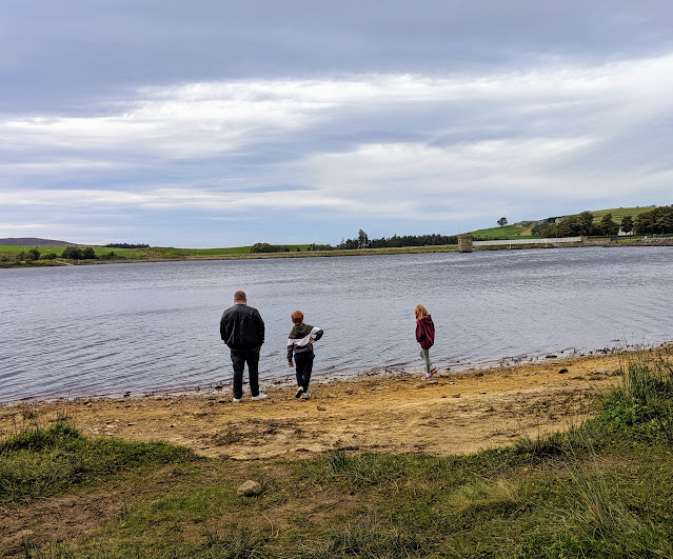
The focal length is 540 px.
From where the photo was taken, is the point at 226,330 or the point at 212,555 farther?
the point at 226,330

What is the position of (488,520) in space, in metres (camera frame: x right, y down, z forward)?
(1.36, 2.16, 4.86)

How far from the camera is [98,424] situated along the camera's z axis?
10547 millimetres

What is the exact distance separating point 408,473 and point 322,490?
1.04m

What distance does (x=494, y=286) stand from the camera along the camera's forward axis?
49.6 metres

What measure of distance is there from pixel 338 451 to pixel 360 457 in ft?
1.90

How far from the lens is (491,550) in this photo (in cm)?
434

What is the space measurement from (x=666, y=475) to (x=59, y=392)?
16.1m

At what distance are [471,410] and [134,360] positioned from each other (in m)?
15.0

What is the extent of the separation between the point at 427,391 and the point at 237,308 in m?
5.08

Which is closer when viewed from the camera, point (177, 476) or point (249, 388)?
point (177, 476)

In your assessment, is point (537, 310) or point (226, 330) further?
point (537, 310)

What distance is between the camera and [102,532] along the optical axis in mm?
5293

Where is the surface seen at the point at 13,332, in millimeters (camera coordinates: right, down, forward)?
(-18160, 2958, 30422)

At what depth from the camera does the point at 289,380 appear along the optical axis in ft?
54.3

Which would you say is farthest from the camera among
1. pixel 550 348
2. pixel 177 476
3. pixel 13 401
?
pixel 550 348

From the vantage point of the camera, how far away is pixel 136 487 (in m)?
6.55

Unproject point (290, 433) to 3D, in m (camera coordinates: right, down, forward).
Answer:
(-0.78, 2.59, 9.12)

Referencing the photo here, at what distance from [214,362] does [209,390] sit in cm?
428

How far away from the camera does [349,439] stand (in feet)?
28.1

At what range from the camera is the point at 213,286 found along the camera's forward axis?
69.8m

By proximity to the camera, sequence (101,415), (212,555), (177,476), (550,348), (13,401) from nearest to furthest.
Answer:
(212,555), (177,476), (101,415), (13,401), (550,348)

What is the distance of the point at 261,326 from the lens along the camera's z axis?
12742 mm
